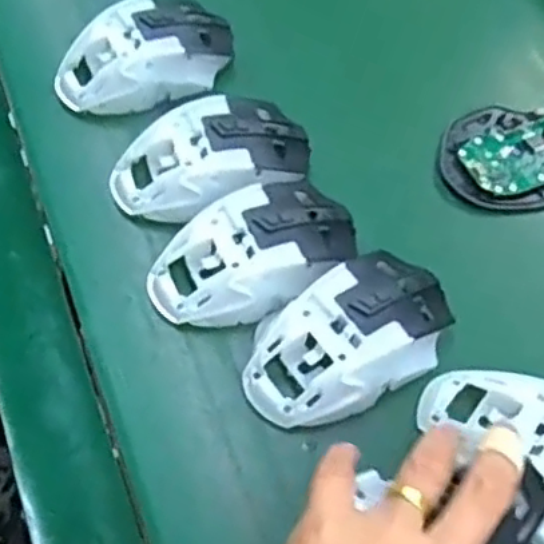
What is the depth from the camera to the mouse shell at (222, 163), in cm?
45.7
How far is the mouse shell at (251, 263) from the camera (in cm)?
42.4
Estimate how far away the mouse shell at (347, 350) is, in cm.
39.9
